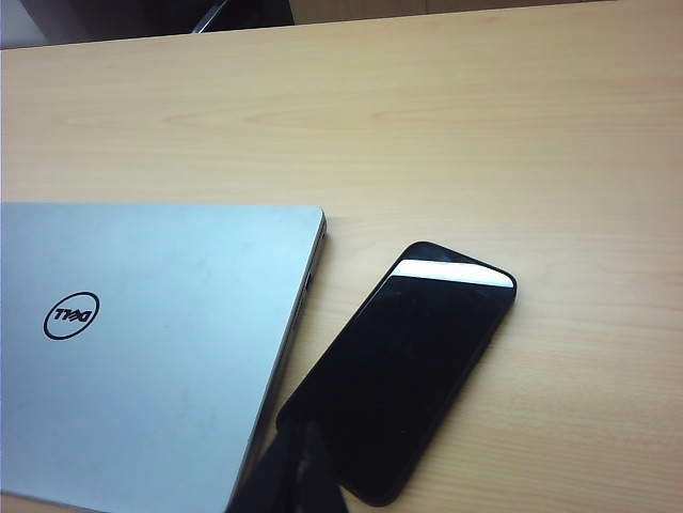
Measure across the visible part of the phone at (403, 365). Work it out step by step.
Physical size ≈ 8.0 cm
Edges: (344, 327), (453, 398)
Apparent size = √((453 - 344)² + (398 - 327)²) = 130 px
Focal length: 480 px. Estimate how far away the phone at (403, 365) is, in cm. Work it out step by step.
Distance = focal length × physical size / apparent size = 480 × 8.0 / 130 = 29.5 cm
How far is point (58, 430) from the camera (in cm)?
28.6
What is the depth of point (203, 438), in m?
0.267
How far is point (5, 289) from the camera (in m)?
0.374
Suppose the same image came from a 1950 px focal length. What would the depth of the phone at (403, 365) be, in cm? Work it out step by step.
Distance = focal length × physical size / apparent size = 1950 × 8.0 / 130 = 120.0 cm
